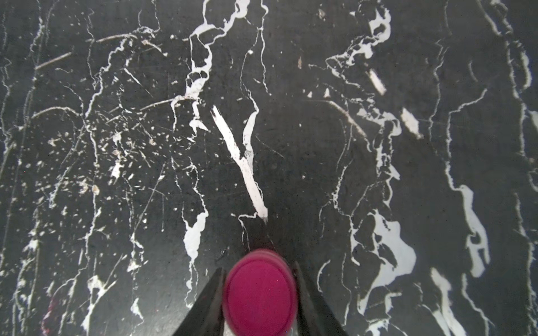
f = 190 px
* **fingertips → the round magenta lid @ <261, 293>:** 0.017 meters
